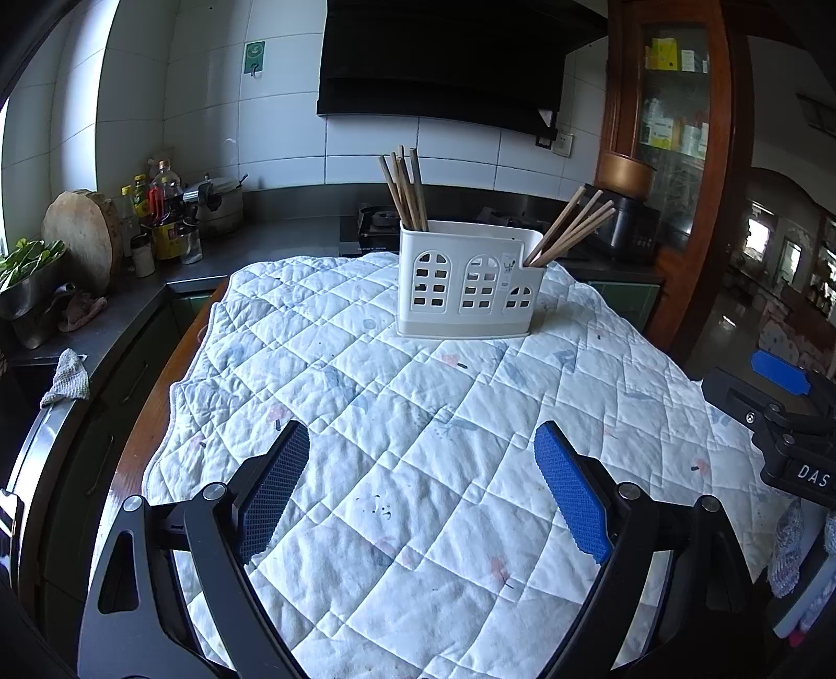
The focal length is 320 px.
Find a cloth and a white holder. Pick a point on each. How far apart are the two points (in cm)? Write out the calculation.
Cloth: pixel (422, 550), depth ~ 19.8 cm
White holder: pixel (465, 283), depth ~ 39.1 cm
Offset across the image ~ 22.7 cm
Depth offset = 39.1 - 19.8 = 19.3 cm
Distance = sqrt(offset across the image**2 + depth offset**2) = sqrt(22.7**2 + 19.3**2) = 29.8 cm
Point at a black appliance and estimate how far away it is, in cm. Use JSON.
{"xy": [628, 236], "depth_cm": 88.8}
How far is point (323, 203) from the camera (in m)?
1.048
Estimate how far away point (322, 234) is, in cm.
87.3
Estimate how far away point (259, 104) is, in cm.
79.7
